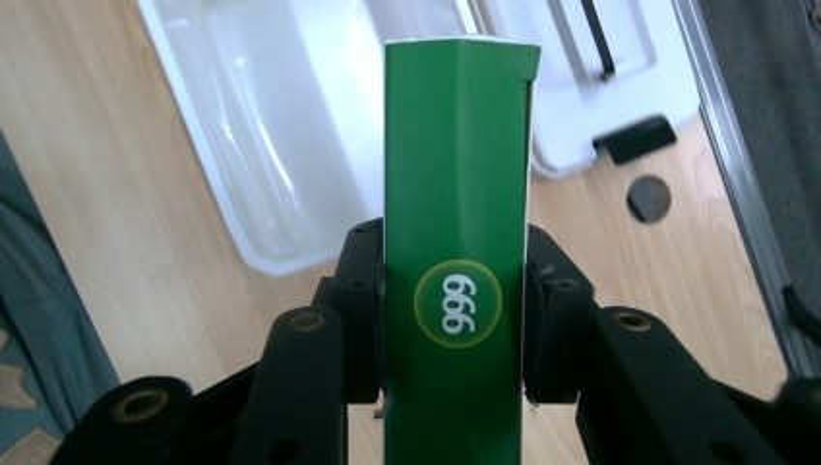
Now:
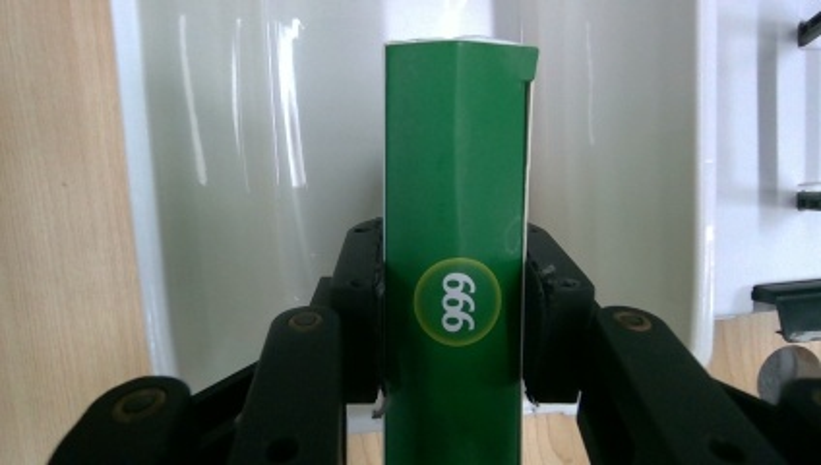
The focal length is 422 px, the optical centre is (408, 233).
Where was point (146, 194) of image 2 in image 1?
[209, 158]
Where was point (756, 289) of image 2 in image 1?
[594, 141]
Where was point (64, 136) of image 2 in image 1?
[120, 177]
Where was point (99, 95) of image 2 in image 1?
[134, 144]
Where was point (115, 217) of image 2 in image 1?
[167, 221]
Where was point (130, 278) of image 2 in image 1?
[189, 257]
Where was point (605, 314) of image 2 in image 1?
on the gripper
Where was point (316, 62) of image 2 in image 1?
[268, 82]
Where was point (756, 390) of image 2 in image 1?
[629, 213]
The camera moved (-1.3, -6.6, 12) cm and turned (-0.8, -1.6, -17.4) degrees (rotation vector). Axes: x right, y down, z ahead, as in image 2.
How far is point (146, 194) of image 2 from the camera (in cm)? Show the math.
Same point in image 1: (209, 158)
Lens distortion: small
With the camera's turn undone = (209, 158) rotated by (0.8, 1.6, 17.4) degrees = (254, 99)
Disparity in x = 254 - 146 = 108 px
Pixels from centre = 254 - 408 = -154 px
Depth = (focal length × move right - pixels from centre × move ahead) / disparity = (422 × (-1.3) - (-154) × 12) / 108 = (-548.6 - (-1848)) / 108 = 1299.4 / 108 = 12.0 cm
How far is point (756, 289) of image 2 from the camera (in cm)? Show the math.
Same point in image 1: (594, 141)
Lens distortion: small
With the camera's turn undone = (594, 141) rotated by (0.8, 1.6, 17.4) degrees = (629, 196)
Disparity in x = 629 - 756 = -127 px
Pixels from centre = 629 - 408 = 221 px
Depth = (focal length × move right - pixels from centre × move ahead) / disparity = (422 × (-1.3) - 221 × 12) / (-127) = (-548.6 - 2652) / (-127) = -3200.6 / (-127) = 25.2 cm
